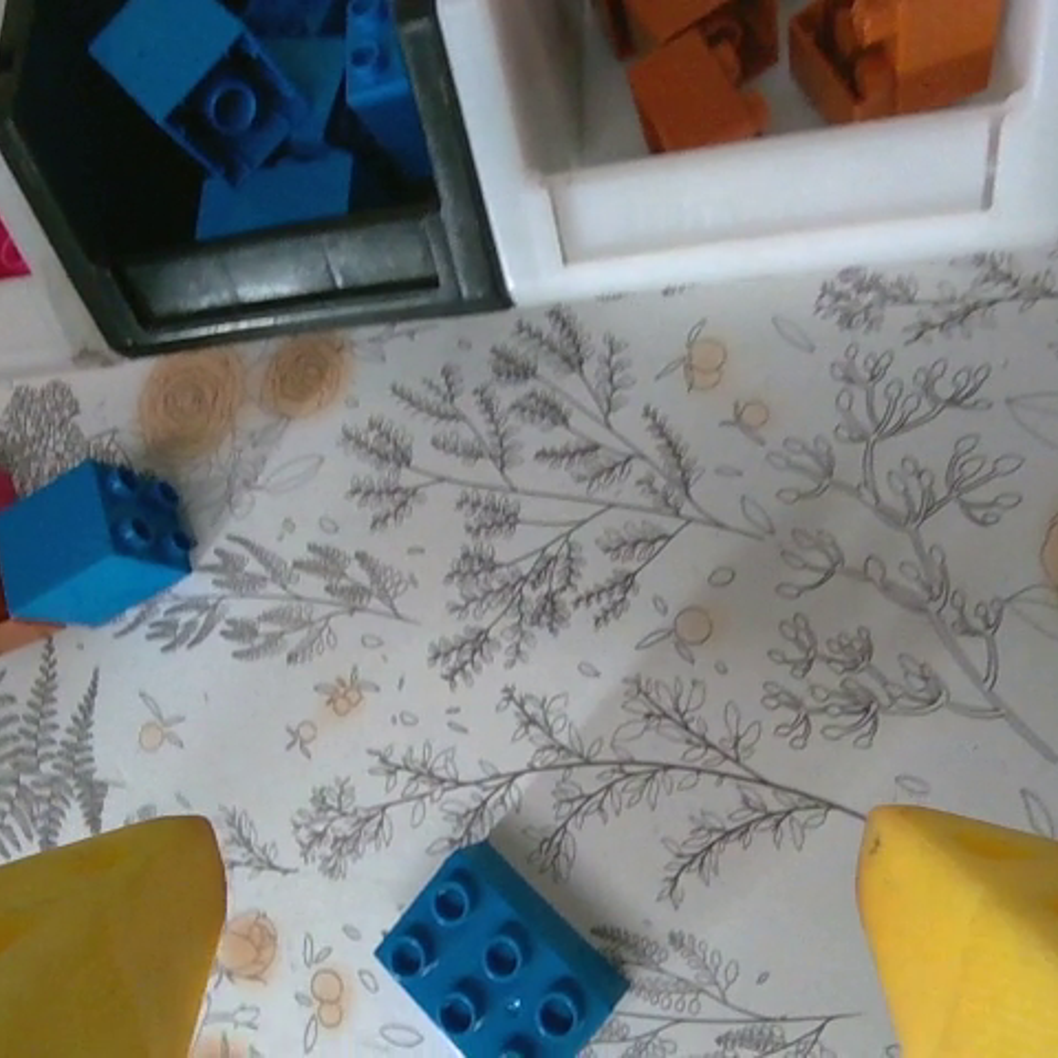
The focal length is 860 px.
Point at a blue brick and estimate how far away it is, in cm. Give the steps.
Location: (91, 545)
Opposite edges: (55, 480), (123, 609)
Size in pixels = sqrt((123 - 55)^2 + (609 - 480)^2) = 146 px
Actual size ≈ 4.2 cm
Distance from the camera = focal length * actual size / size in pixels = 860 * 4.2 / 146 = 24.7 cm
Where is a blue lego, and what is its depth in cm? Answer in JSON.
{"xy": [508, 979], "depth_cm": 18.3}
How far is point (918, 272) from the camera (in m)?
0.210
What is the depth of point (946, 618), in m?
0.191
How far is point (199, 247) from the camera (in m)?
0.224
